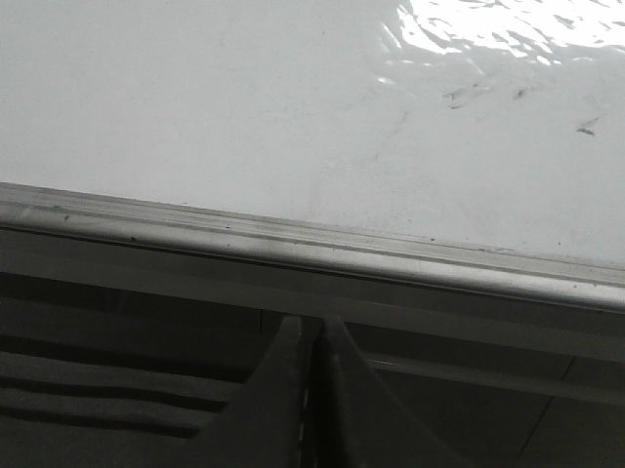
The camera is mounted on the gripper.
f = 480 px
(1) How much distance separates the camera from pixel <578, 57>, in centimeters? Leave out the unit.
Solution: 23.3
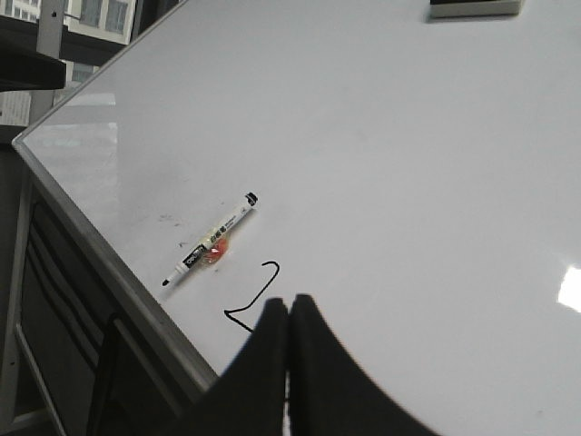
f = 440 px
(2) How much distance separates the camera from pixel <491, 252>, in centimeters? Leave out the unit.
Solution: 38.0
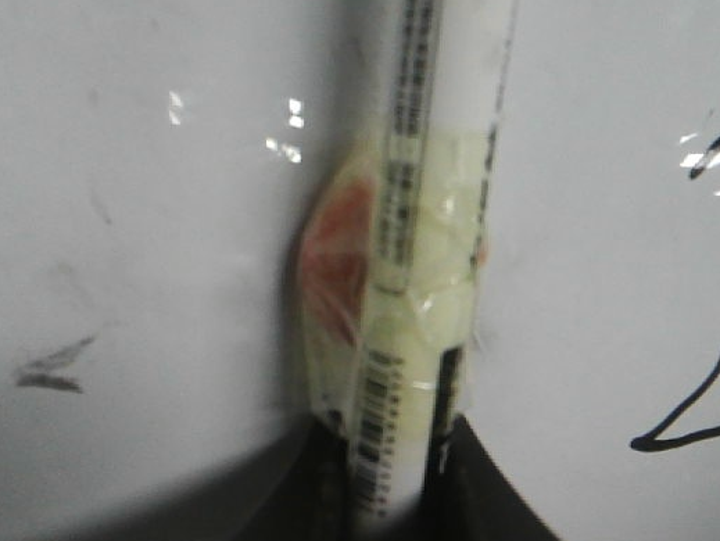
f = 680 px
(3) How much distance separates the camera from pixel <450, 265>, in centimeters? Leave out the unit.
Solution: 8.9
